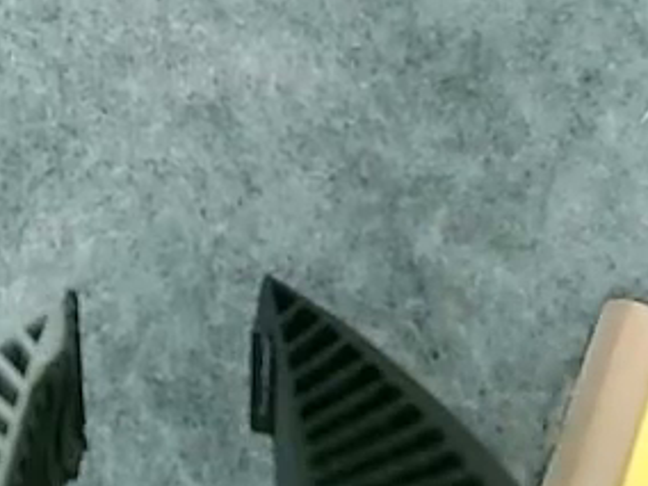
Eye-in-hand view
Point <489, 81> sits 21.7 centimetres from the camera.
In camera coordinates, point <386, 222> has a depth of 20.4 centimetres.
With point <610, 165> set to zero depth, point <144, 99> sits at -3.2 centimetres.
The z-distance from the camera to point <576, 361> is 21.3 centimetres.
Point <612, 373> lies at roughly 20.7 centimetres from the camera.
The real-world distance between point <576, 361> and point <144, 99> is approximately 9.9 centimetres.
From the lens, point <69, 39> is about 18.8 centimetres away.
